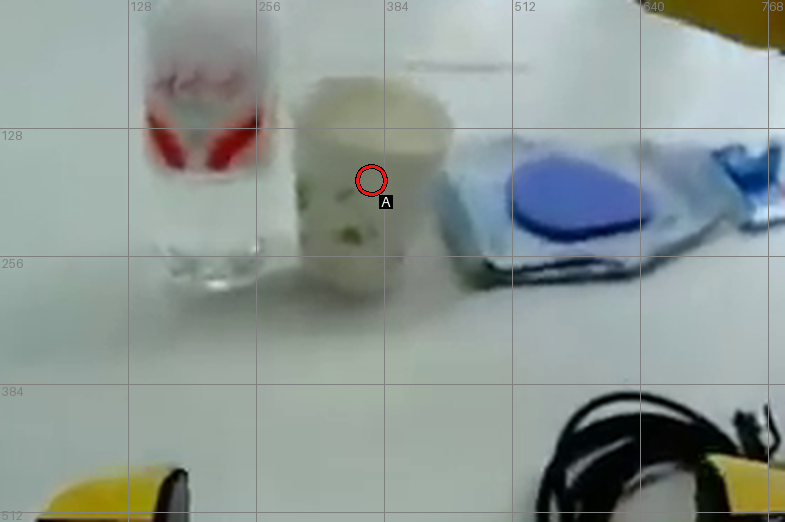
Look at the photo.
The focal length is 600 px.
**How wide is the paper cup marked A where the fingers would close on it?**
That'd be about 57 mm.

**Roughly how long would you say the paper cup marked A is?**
Approximately 98 mm.

